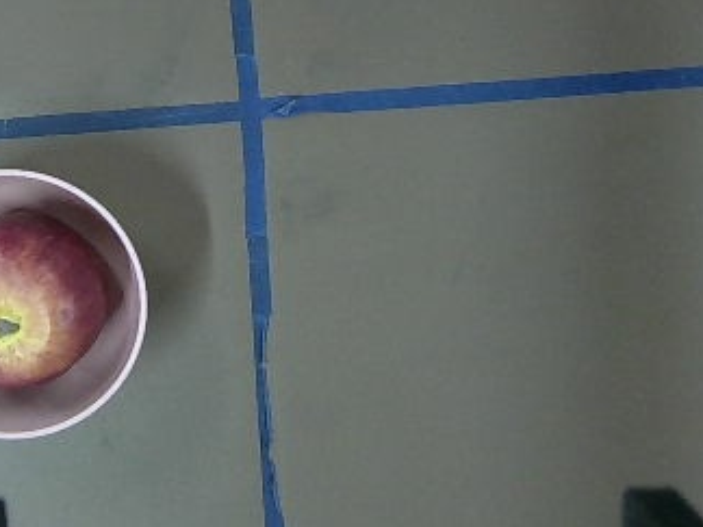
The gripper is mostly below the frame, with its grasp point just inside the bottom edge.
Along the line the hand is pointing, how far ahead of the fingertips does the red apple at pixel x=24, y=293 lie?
28.5 cm
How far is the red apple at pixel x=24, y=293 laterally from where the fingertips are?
Left by 10.8 cm
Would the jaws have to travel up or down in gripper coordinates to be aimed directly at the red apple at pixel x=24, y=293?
Down
